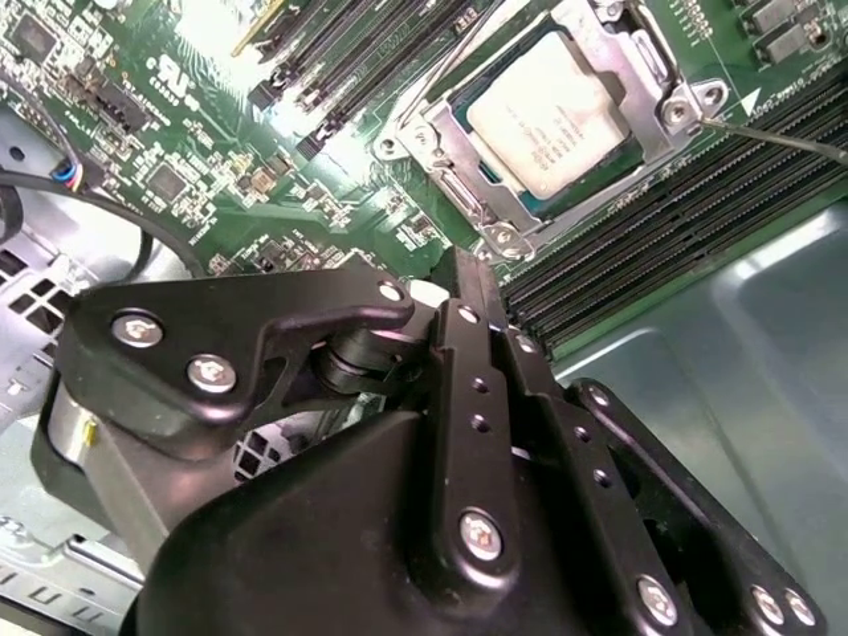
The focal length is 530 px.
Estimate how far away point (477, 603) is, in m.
0.060
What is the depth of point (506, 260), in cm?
21.0
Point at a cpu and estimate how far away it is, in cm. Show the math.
Position in the image: (563, 111)
Edge pixels: (506, 68), (592, 167)
Span in pixels = √((592 - 506)² + (167 - 68)²) = 131 px
Physical span ≈ 4.4 cm
Distance = focal length × physical span / span in pixels = 530 × 4.4 / 131 = 17.8 cm
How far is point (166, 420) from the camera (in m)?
0.069
